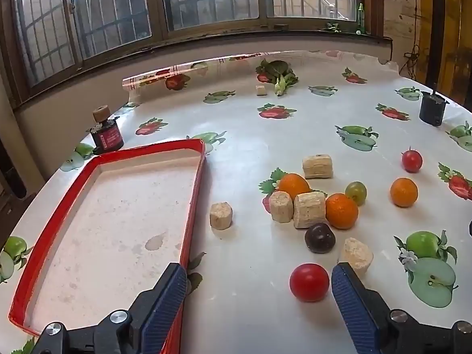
If a portrait-mode effect kept the foreground crisp and blurred the background, which of the dark red jar at (106, 134) or the green tomato at (357, 192) would end up blurrier? the dark red jar
If the camera had to dodge the dark plum at (320, 236), which way should it dodge, left or right? left
Which would survive longer if the image were gradually cropped from the left: the dark plum at (320, 236) or the dark red jar at (106, 134)? the dark plum
Would moving the green tomato at (357, 192) leftward in the camera view bring it horizontally closer to the dark red jar at (106, 134)? yes
With image rows numbered from the top starting at zero, is the row number of the dark plum at (320, 236) smaller than that of the dark red jar at (106, 134)? no
